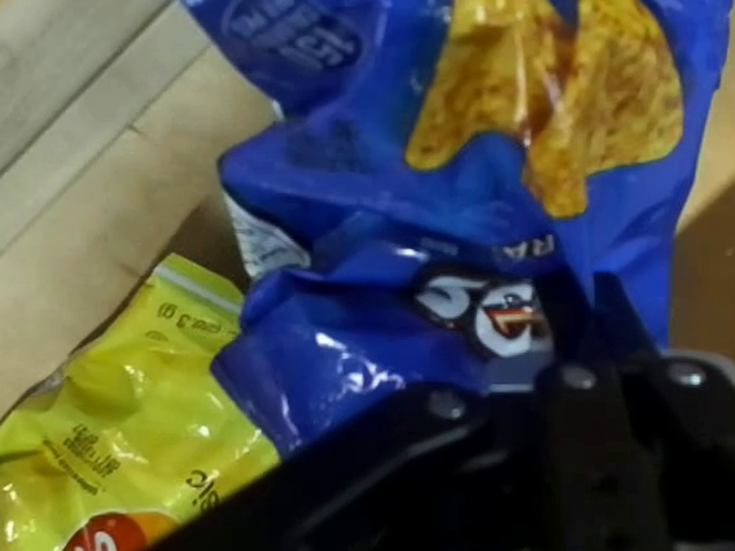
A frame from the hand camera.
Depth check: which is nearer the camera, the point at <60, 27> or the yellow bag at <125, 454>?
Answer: Closer: the point at <60, 27>
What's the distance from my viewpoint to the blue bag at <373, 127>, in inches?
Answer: 5.3 inches or so.
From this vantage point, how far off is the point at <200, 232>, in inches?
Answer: 11.9 inches from the camera.
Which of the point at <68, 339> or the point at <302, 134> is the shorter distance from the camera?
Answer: The nearer one is the point at <302, 134>.
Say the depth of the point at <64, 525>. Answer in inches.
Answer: 11.5 inches, roughly.
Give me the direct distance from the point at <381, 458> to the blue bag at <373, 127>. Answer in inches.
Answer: Somewhere around 1.9 inches.
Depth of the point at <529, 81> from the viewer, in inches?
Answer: The point at <529, 81> sits about 5.1 inches away.
